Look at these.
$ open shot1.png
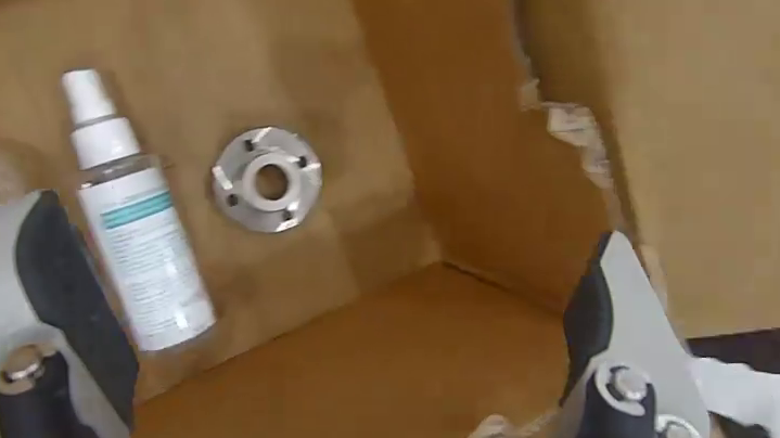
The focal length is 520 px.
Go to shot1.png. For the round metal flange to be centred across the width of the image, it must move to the right.
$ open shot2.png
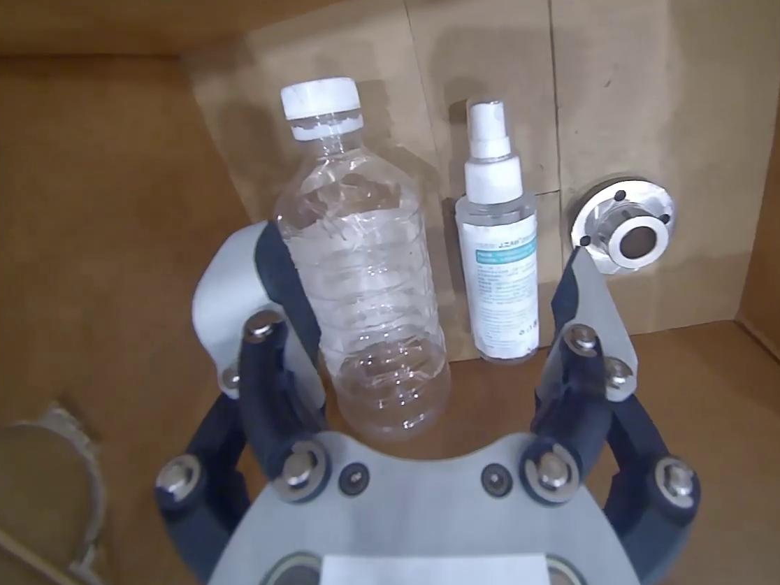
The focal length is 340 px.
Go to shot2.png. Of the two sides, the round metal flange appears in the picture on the right.
